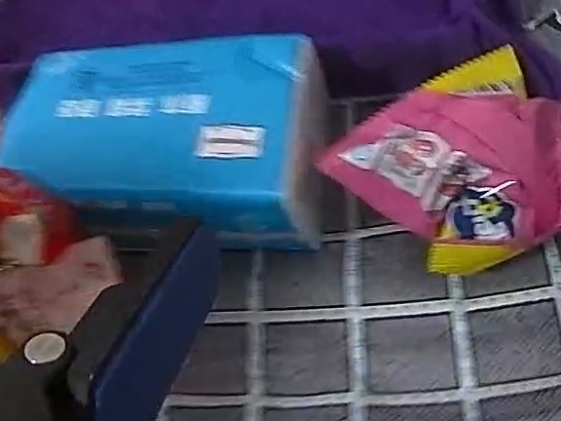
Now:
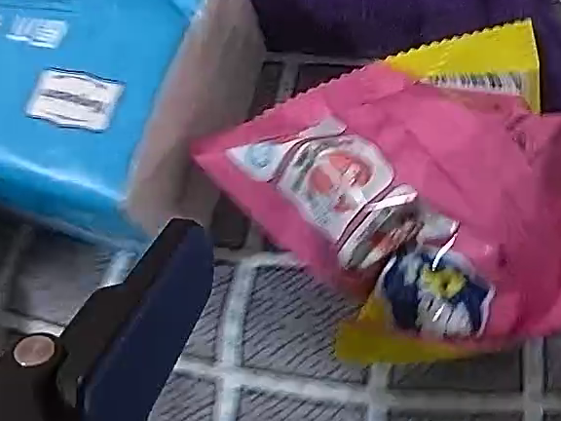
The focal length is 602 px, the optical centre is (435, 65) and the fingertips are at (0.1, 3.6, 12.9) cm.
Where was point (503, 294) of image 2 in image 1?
[525, 210]
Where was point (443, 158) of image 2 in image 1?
[477, 131]
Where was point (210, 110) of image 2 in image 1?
[312, 139]
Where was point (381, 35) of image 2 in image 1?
[412, 73]
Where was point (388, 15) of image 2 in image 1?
[416, 58]
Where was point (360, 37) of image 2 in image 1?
[398, 77]
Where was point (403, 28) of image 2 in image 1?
[428, 65]
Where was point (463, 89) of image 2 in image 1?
[477, 94]
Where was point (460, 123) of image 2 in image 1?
[481, 111]
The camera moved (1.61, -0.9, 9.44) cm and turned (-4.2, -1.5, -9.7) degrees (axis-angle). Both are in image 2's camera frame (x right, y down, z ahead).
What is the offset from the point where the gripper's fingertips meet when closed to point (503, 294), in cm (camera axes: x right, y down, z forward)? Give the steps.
Same point in image 1: (525, 210)
Lens distortion: large, but it mostly cancels out here
Corrected for the turn = (525, 210) rotated by (4.2, 1.5, 9.7) degrees = (518, 179)
Shift in y = 179 - 294 = -115 px
Pixels from centre = 179 - 65 = 114 px
Depth = (focal length * move down - pixels from centre * move ahead) / shift = (602 * (-0.9) - 114 * 9.44) / (-115) = (-541.8 - 1076.16) / (-115) = -1617.96 / (-115) = 14.1 cm
Right of the camera ~ 1.7 cm
Down from the camera ~ 5.7 cm
Offset = (right, down, depth) - fingertips = (1.7, 5.7, 14.1) - (0.1, 3.6, 12.9) = (1.6, 2.1, 1.2) cm
Between the fingers? no
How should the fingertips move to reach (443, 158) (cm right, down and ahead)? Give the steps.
Same point in image 1: (477, 131)
Lens distortion: small
Corrected for the turn = (477, 131) rotated by (4.2, 1.5, 9.7) degrees = (485, 94)
Shift in y = 94 - 158 = -64 px
Pixels from centre = 94 - 65 = 29 px
Depth = (focal length * move down - pixels from centre * move ahead) / shift = (602 * (-0.9) - 29 * 9.44) / (-64) = (-541.8 - 273.76) / (-64) = -815.56 / (-64) = 12.7 cm
Right of the camera = (x - centre x) * depth / focal length = (443 - 435) * 12.7 / 602 = 0.2 cm
Down from the camera = (y - centre y) * depth / focal length = (158 - 65) * 12.7 / 602 = 2.0 cm
Offset = (right, down, depth) - fingertips = (0.2, 2.0, 12.7) - (0.1, 3.6, 12.9) = (0.1, -1.6, -0.2) cm
Between the fingers? maybe
